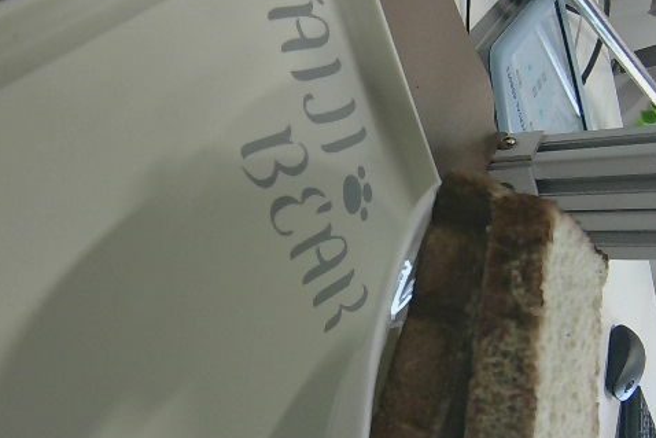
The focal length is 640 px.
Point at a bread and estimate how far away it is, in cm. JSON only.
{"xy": [504, 313], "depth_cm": 13.6}
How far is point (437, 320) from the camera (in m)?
0.15
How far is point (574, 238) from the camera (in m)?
0.15
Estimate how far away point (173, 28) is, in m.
0.17
